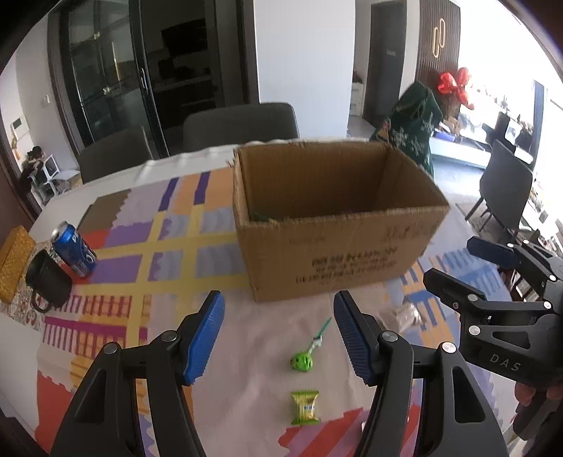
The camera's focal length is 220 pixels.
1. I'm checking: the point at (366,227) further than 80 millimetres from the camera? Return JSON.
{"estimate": true}
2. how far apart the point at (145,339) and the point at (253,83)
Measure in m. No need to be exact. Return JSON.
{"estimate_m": 1.33}
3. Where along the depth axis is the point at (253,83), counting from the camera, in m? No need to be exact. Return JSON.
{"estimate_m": 1.03}
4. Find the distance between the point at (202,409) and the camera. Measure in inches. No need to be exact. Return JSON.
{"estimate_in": 7}
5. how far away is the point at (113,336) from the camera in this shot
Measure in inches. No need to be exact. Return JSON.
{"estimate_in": 9}
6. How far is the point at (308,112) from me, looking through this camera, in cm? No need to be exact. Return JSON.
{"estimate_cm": 123}
